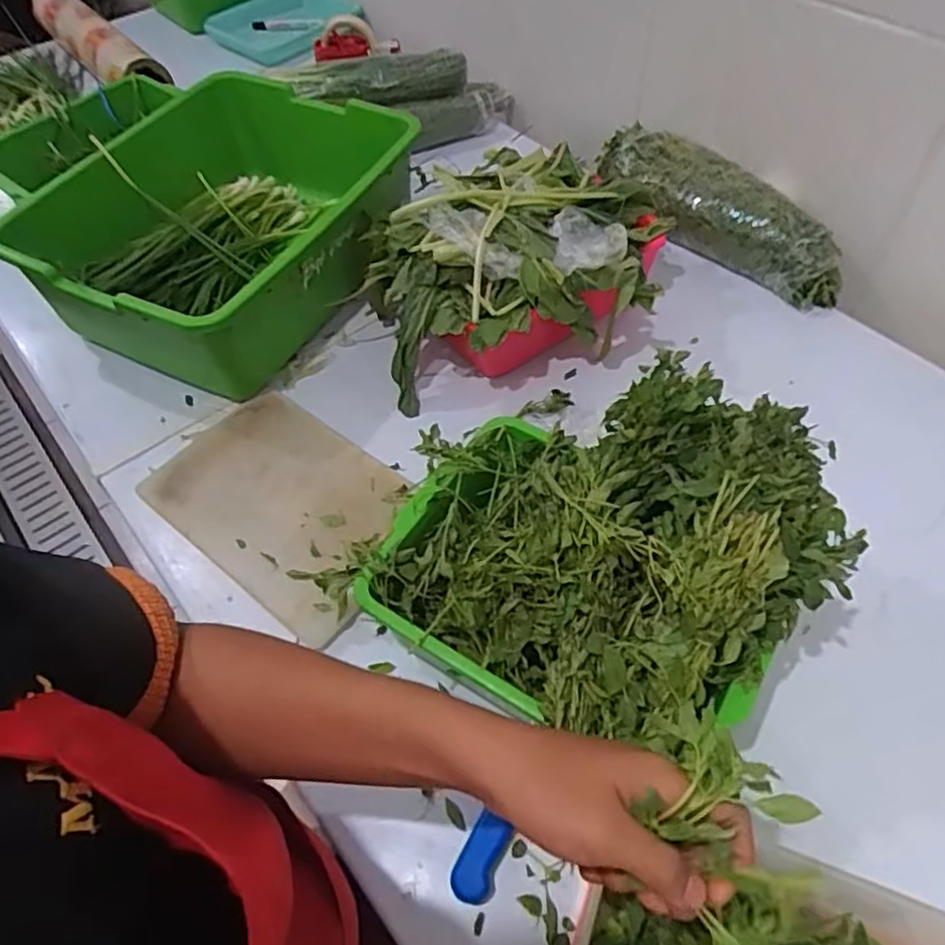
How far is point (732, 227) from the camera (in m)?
0.889
